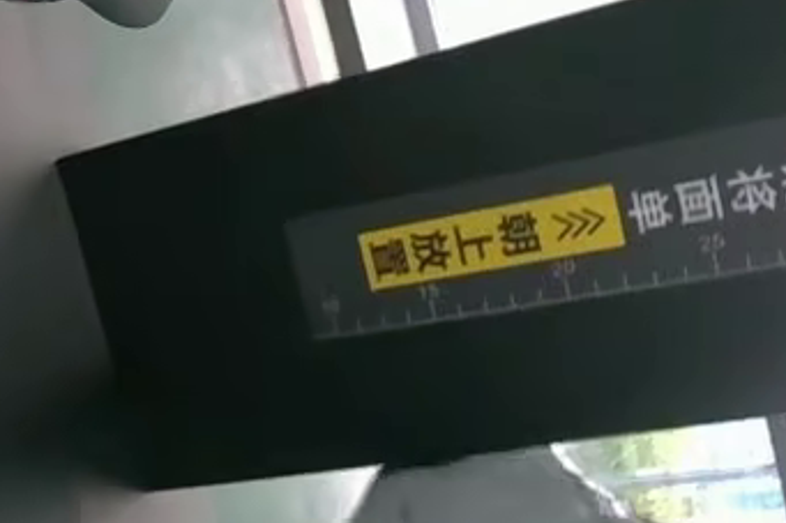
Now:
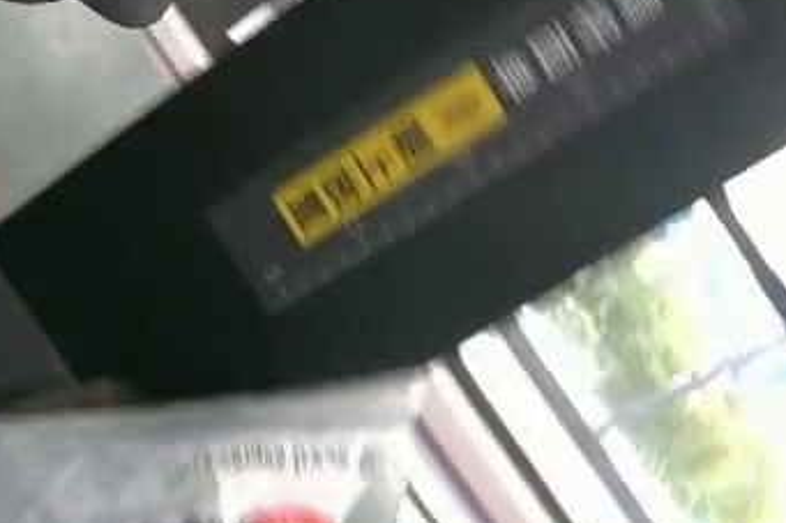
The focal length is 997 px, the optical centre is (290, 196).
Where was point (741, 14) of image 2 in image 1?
out of view
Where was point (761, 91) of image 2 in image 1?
out of view
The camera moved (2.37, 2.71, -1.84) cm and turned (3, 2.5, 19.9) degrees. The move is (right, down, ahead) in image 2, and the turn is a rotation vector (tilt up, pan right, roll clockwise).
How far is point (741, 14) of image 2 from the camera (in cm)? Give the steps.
Match in image 1: out of view, so can't triangulate
Depth: about 34.9 cm
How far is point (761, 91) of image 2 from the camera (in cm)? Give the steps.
Match in image 1: out of view, so can't triangulate
Depth: about 35.2 cm
